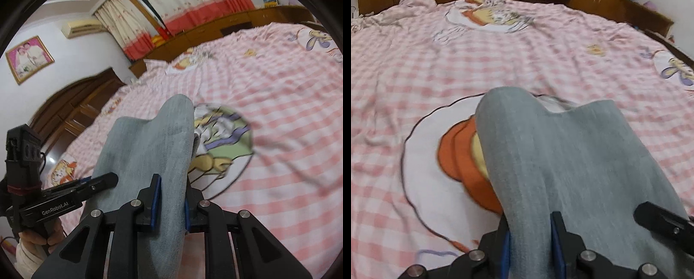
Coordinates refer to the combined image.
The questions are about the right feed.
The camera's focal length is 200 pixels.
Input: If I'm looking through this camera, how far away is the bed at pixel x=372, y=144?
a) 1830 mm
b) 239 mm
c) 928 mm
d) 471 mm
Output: b
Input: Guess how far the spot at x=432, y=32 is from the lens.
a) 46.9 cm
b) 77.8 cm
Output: a
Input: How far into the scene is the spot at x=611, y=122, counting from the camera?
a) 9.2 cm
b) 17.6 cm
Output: b
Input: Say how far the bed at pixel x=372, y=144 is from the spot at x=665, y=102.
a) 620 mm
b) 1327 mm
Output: a
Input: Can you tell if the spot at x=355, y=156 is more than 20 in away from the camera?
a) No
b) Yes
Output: a
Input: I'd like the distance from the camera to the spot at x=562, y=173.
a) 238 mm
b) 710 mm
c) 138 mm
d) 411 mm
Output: c
